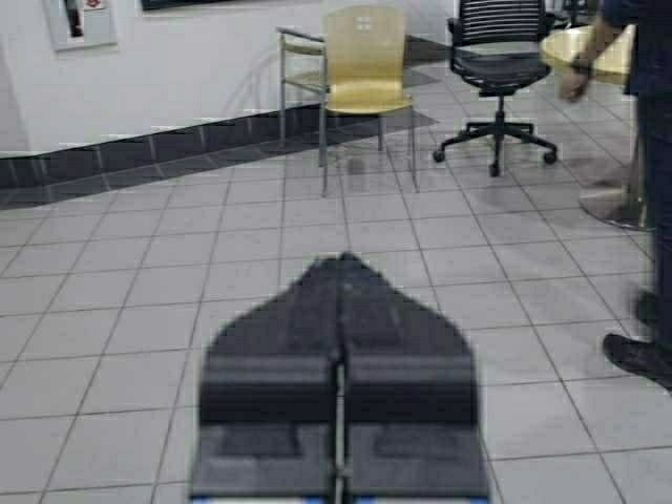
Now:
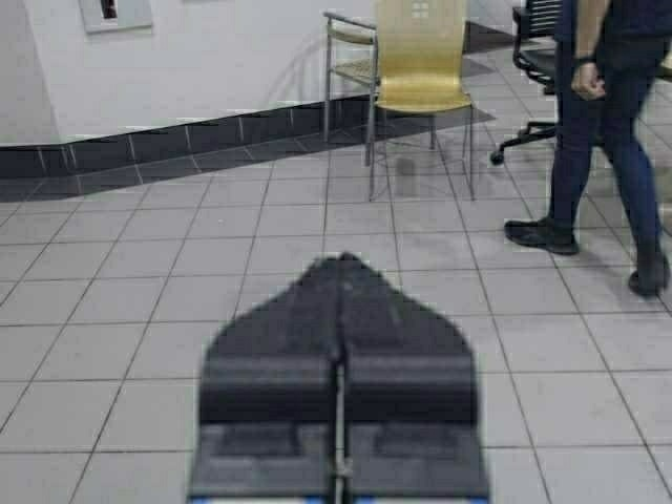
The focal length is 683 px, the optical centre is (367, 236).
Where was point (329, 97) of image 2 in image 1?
[284, 106]
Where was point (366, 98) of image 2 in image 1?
[318, 106]
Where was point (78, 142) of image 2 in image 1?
[49, 153]
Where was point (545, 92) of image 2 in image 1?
[479, 94]
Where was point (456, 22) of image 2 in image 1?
[396, 31]
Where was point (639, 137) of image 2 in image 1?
[567, 133]
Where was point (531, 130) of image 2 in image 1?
[470, 130]
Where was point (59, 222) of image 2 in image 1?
[32, 226]
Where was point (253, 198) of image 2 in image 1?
[215, 199]
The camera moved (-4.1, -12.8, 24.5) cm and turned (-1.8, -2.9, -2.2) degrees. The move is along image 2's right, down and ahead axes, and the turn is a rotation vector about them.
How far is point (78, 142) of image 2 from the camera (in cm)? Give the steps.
Same point in image 1: (49, 153)
Lens distortion: small
Without the rotation = (49, 153) rotated by (1.8, 2.9, 2.2) degrees = (93, 122)
Disparity in y = 122 − 142 = -20 px
Pixels from centre = 122 − 236 = -114 px
Depth = (focal length × move down − pixels from centre × move ahead) ÷ disparity = (683 × (-12.8) − (-114) × 24.5) ÷ (-20) = (-8742.4 − (-2793)) ÷ (-20) = -5949.4 ÷ (-20) = 297.5 cm
